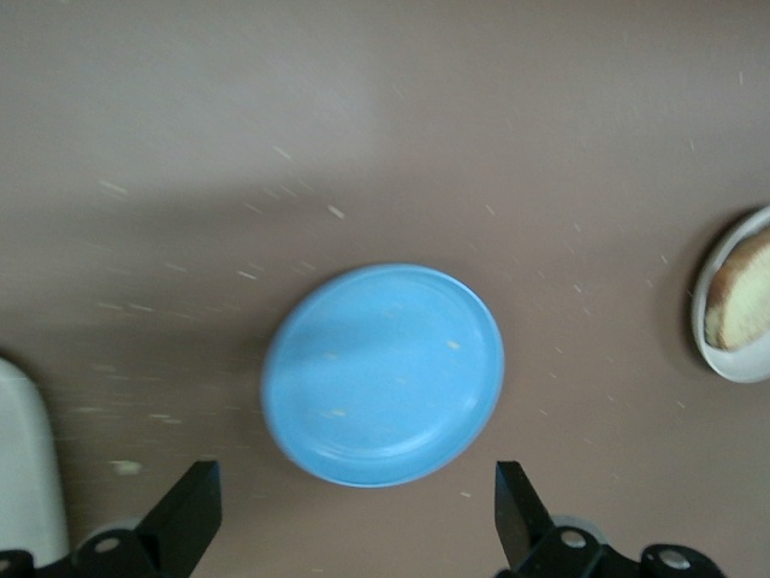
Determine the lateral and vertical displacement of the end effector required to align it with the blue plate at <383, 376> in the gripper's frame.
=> Right 0.5 cm; down 2.9 cm.
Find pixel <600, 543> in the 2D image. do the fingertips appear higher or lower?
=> Higher.
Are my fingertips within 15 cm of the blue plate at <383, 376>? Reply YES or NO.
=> NO.
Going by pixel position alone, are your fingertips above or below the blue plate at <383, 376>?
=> Below.
